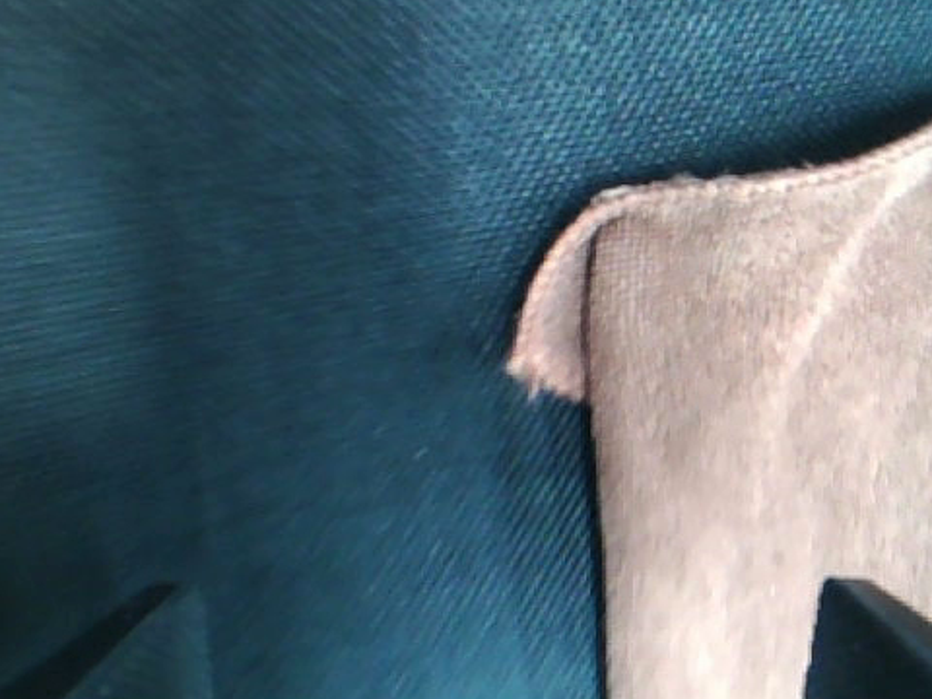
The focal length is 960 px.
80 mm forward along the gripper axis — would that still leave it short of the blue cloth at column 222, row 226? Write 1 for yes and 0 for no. 0
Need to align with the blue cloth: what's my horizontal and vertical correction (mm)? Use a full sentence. Lining the jaws up with the blue cloth requires a translation of 39 mm left and 47 mm up.
